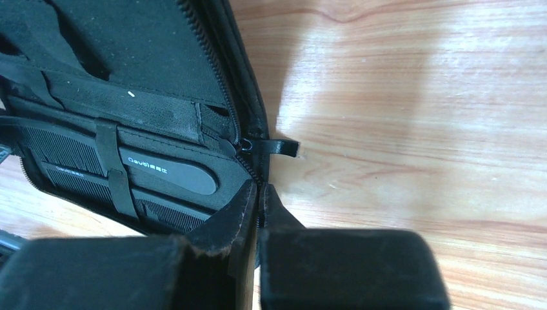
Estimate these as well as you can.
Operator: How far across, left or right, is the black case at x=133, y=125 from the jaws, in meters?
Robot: left 0.07 m
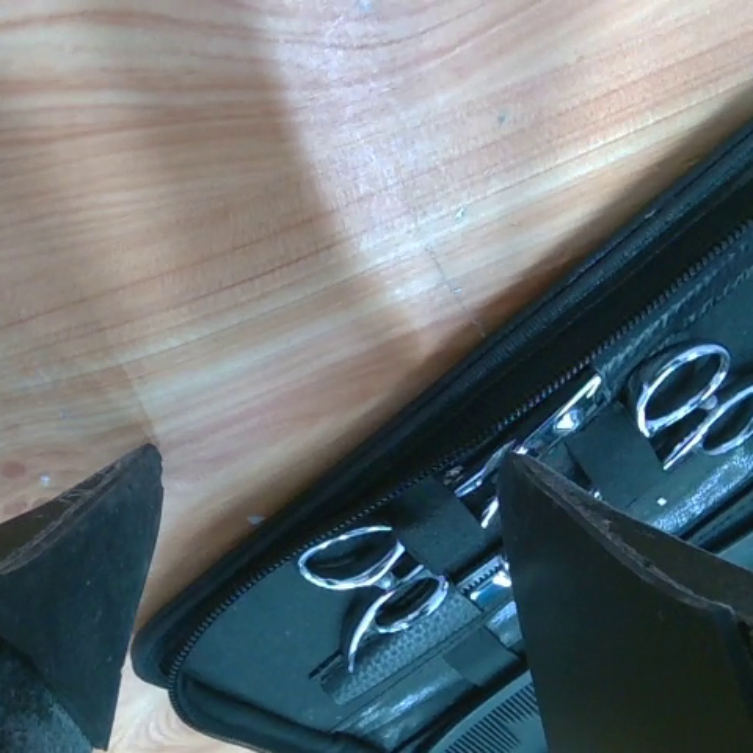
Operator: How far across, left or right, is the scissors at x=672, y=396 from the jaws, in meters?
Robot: right 0.09 m
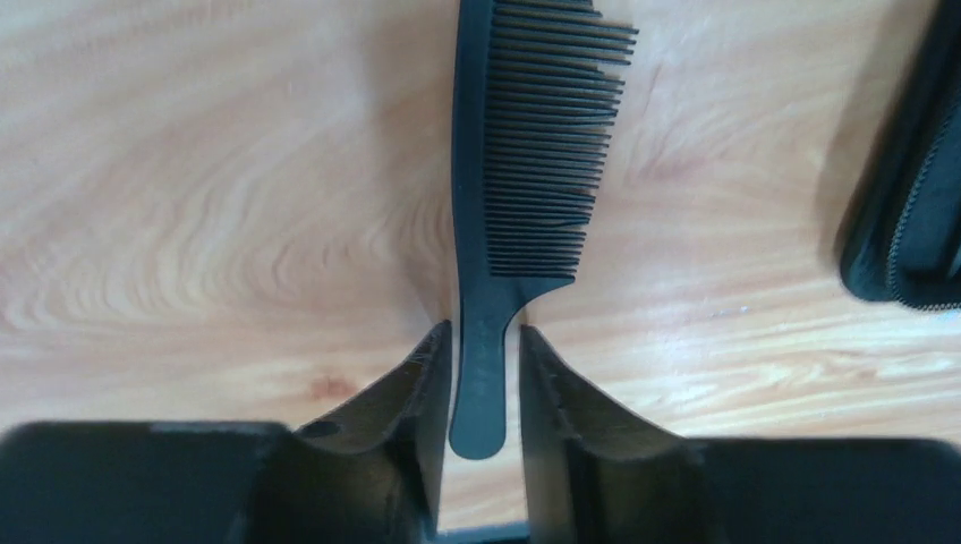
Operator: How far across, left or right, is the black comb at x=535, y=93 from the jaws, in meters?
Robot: right 0.01 m
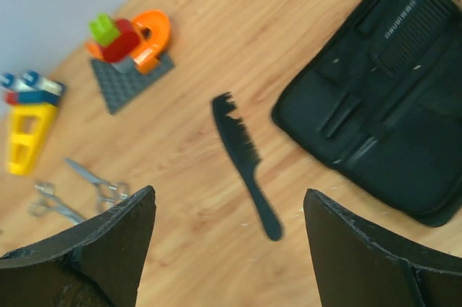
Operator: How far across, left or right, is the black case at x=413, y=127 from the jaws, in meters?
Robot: right 0.18 m
